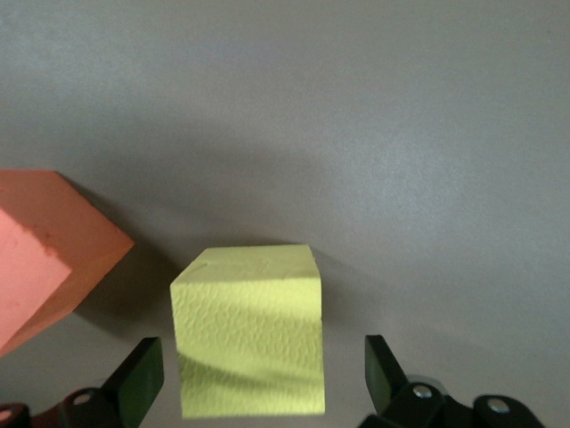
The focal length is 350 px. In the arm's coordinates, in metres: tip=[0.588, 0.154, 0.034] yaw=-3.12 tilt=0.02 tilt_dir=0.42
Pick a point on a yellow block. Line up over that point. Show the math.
Yellow block: pixel (248, 340)
Going straight down, the gripper lands at: (264, 341)
Gap right in the picture ≈ -0.004 m
Gap up in the picture ≈ 0.016 m
Picture right, in the arm's axes = (cos(yaw), sin(yaw)) = (cos(-3.12), sin(-3.12)) = (-1.000, -0.022)
Picture up, in the arm's axes = (-sin(yaw), cos(yaw)) = (0.022, -1.000)
Move = gap right * picture right + gap up * picture up = -0.004 * (-1.000, -0.022) + 0.016 * (0.022, -1.000) = (0.004, -0.016) m
New position = tip + move = (0.588, 0.154) + (0.004, -0.016) = (0.592, 0.138) m
Distance to move = sqrt(0.004^2 + (-0.016)^2) = 0.016 m
Lined up to begin with (within 0.02 m)? 0.016 < 0.02, so yes
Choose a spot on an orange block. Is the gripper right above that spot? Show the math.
Orange block: pixel (36, 267)
Going straight down, the gripper lands at: (264, 341)
Gap right in the picture ≈ -0.091 m
Gap up in the picture ≈ 0.042 m
Picture right, in the arm's axes = (cos(yaw), sin(yaw)) = (cos(-3.12), sin(-3.12)) = (-1.000, -0.022)
Picture up, in the arm's axes = (-sin(yaw), cos(yaw)) = (0.022, -1.000)
Move = gap right * picture right + gap up * picture up = -0.091 * (-1.000, -0.022) + 0.042 * (0.022, -1.000) = (0.092, -0.040) m
New position = tip + move = (0.588, 0.154) + (0.092, -0.040) = (0.680, 0.114) m
Distance to move = sqrt(0.092^2 + (-0.040)^2) = 0.100 m
Lined up (within 0.02 m)? 0.100 >= 0.02, so no
